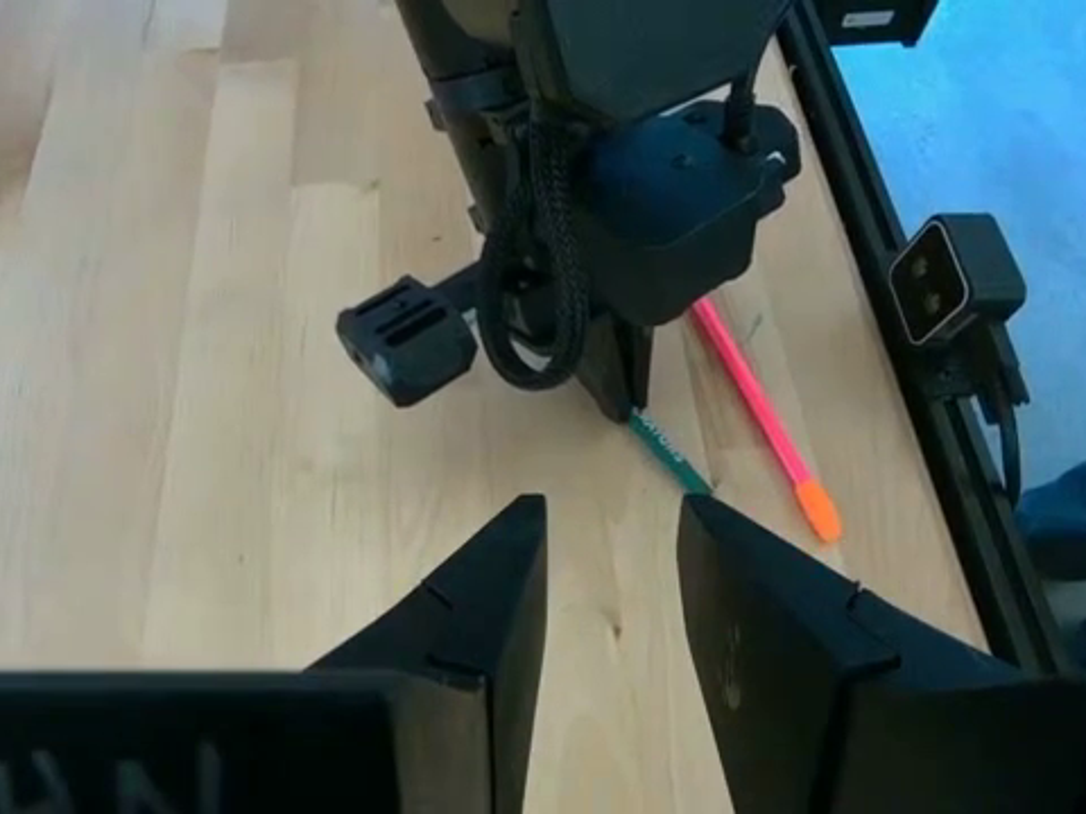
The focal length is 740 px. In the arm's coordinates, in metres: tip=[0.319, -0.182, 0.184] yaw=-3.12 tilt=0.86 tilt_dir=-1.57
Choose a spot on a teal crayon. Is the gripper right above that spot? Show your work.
Teal crayon: at (670, 453)
Where the gripper would land: (558, 714)
Offset right in the picture ≈ 0.049 m
Offset up in the picture ≈ 0.106 m
Picture right, in the arm's axes = (cos(yaw), sin(yaw)) = (cos(-3.12), sin(-3.12)) = (-1.000, -0.022)
Picture up, in the arm's axes = (-sin(yaw), cos(yaw)) = (0.022, -1.000)
Move = offset right · picture right + offset up · picture up = 0.049 · (-1.000, -0.022) + 0.106 · (0.022, -1.000) = (-0.047, -0.107) m
Target = tip + move = (0.319, -0.182) + (-0.047, -0.107) = (0.272, -0.289) m
Length of the move = √((-0.047)² + (-0.107)²) = 0.117 m
Lined up (within 0.02 m)? 0.117 ≥ 0.02, so no
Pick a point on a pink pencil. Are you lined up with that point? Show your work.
Pink pencil: at (817, 507)
Where the gripper would land: (558, 714)
Offset right in the picture ≈ 0.110 m
Offset up in the picture ≈ 0.081 m
Picture right, in the arm's axes = (cos(yaw), sin(yaw)) = (cos(-3.12), sin(-3.12)) = (-1.000, -0.022)
Picture up, in the arm's axes = (-sin(yaw), cos(yaw)) = (0.022, -1.000)
Move = offset right · picture right + offset up · picture up = 0.110 · (-1.000, -0.022) + 0.081 · (0.022, -1.000) = (-0.108, -0.083) m
Target = tip + move = (0.319, -0.182) + (-0.108, -0.083) = (0.211, -0.265) m
Length of the move = √((-0.108)² + (-0.083)²) = 0.136 m
Lined up (within 0.02 m)? 0.136 ≥ 0.02, so no
